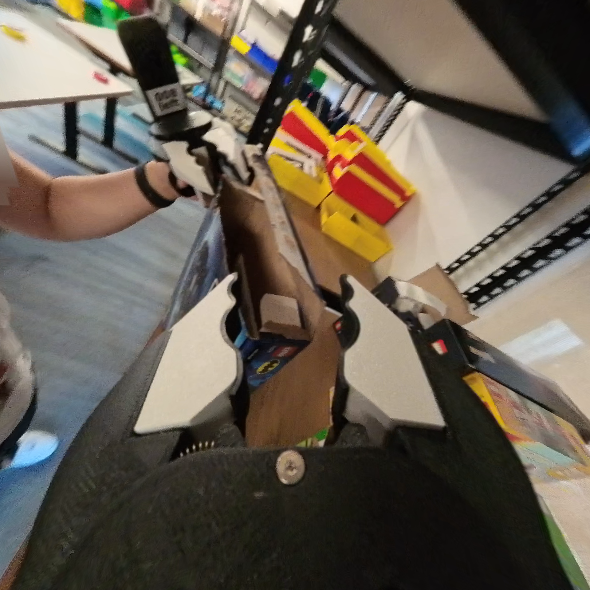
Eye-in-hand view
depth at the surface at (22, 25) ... 1.64 m
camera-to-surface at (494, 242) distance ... 0.62 m
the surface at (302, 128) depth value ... 1.27 m
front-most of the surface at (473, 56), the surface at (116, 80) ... The surface at (473, 56)
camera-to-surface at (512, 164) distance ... 0.68 m
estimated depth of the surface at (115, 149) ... 2.50 m
